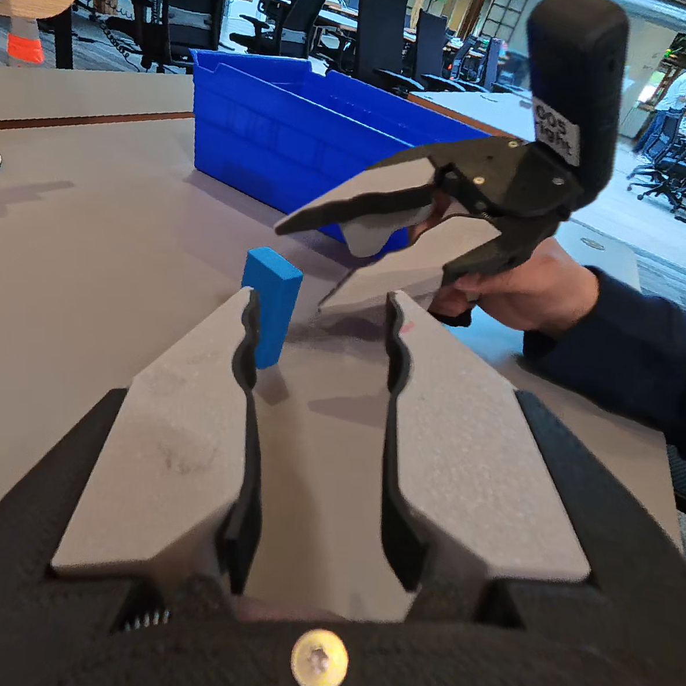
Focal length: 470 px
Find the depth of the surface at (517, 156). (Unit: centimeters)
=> 27.5 cm
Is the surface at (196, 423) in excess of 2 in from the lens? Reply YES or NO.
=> YES
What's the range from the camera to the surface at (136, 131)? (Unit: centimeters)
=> 48.8 cm
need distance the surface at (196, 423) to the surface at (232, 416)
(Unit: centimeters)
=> 0.7 cm
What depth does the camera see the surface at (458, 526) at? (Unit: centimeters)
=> 6.9 cm
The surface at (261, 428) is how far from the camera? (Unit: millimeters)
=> 228 mm
